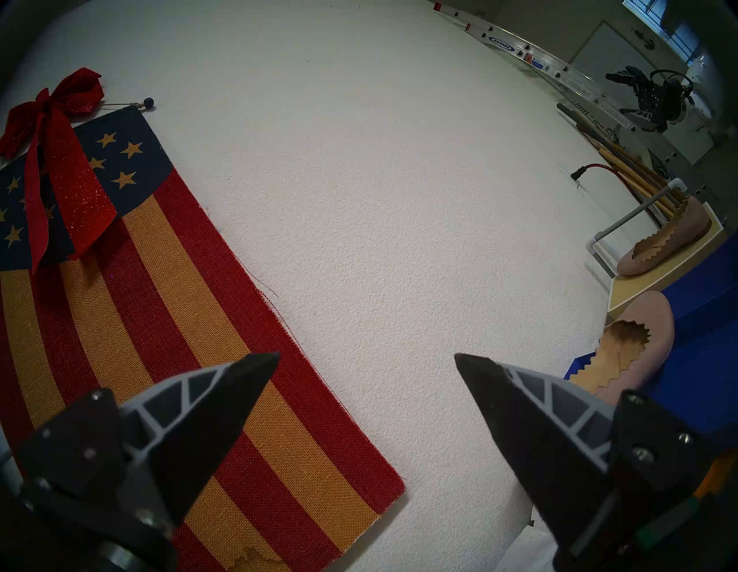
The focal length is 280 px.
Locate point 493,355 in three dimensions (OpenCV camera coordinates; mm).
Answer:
(198, 111, 425)

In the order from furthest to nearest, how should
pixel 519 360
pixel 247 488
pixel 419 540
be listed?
1. pixel 519 360
2. pixel 419 540
3. pixel 247 488

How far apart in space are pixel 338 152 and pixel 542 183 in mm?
658

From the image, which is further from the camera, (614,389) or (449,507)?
(449,507)

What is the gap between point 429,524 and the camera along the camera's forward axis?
282 mm

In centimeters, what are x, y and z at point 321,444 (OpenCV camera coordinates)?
(-4.7, 16.8, 28.2)

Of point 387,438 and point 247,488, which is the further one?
point 387,438

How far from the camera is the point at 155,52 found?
1.668 feet

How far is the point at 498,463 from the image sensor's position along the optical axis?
1.129 ft

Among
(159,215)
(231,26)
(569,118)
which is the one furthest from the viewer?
(569,118)

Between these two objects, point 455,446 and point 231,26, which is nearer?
point 455,446

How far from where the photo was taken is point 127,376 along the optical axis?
24.4 centimetres

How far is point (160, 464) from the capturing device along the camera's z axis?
0.054 meters

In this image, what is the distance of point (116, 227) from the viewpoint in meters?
0.306

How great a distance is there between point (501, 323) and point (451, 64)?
47.45 inches

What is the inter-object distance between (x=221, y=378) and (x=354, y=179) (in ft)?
1.574

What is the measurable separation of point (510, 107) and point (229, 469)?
1440 millimetres

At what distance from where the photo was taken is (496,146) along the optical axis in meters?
0.805

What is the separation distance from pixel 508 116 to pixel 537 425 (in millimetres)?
1276

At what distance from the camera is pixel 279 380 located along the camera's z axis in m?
0.298

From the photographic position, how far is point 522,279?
54.1 cm

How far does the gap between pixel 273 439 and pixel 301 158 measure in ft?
1.448

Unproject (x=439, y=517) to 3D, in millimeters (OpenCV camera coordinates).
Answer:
(85, 272, 289)
